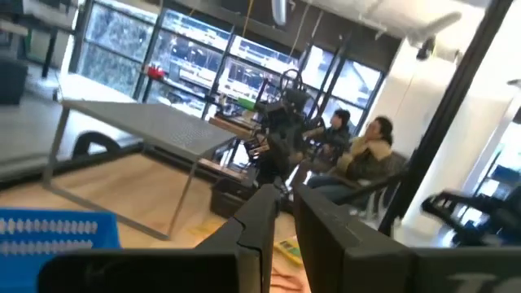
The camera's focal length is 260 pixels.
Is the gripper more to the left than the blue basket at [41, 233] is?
No.
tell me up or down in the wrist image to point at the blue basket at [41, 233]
Down from the camera's view.
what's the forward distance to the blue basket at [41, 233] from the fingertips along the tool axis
14.9 cm along the approach axis.
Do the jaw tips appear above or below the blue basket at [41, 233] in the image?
In the image, the jaw tips are above the blue basket at [41, 233].
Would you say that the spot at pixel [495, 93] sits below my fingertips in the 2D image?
No.
